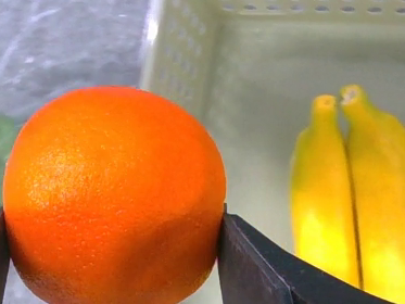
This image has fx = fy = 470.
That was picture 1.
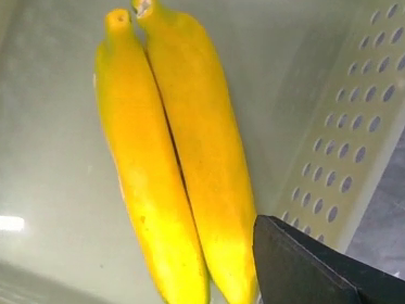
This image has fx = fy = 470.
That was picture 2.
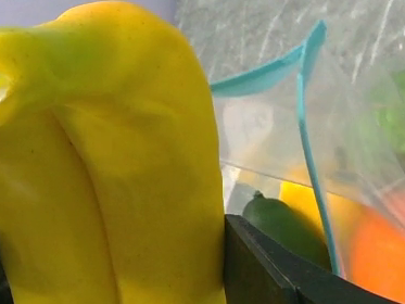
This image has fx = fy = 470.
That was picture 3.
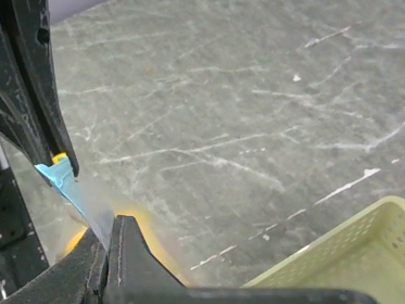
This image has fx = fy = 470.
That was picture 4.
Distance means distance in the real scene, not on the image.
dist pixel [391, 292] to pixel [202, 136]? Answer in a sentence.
It comes to 30.2cm.

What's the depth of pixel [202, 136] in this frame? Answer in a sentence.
The depth is 67.5cm.

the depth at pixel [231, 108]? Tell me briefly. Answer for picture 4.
Around 70.0cm.

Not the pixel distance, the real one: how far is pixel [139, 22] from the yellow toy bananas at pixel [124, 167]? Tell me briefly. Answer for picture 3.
Somewhere around 3.3cm.

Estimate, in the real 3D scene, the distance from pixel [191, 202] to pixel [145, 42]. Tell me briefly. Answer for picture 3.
Roughly 4.1cm in a straight line.

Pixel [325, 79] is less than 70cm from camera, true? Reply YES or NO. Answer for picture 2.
YES

